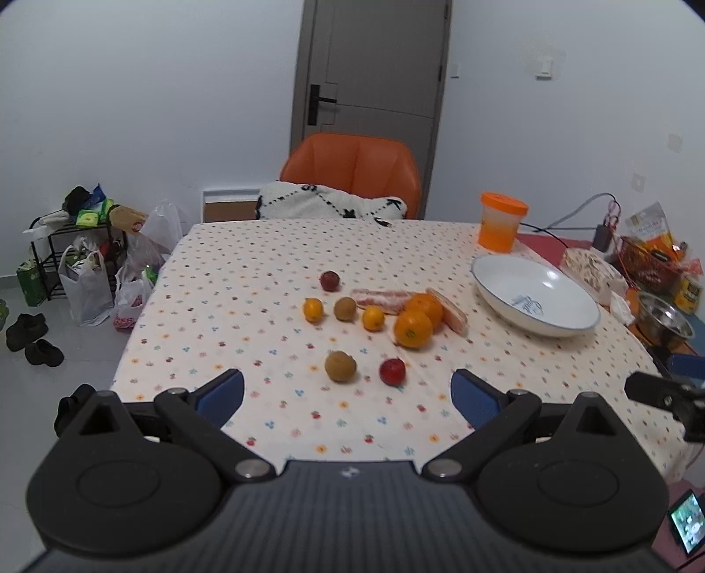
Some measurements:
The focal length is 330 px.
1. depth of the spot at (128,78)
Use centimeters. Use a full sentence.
The camera sees the spot at (128,78) at a depth of 115.4 centimeters.
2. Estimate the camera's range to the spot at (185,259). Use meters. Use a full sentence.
From the lens, the spot at (185,259) is about 0.453 meters away.
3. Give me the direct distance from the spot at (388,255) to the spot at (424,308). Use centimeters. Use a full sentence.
In the real scene, the spot at (388,255) and the spot at (424,308) are separated by 20.4 centimeters, point to point.
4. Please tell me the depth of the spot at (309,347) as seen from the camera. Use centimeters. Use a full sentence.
The camera sees the spot at (309,347) at a depth of 31.8 centimeters.
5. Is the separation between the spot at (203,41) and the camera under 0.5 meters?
No.
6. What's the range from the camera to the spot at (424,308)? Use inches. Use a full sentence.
Relative to the camera, the spot at (424,308) sits at a depth of 13.6 inches.
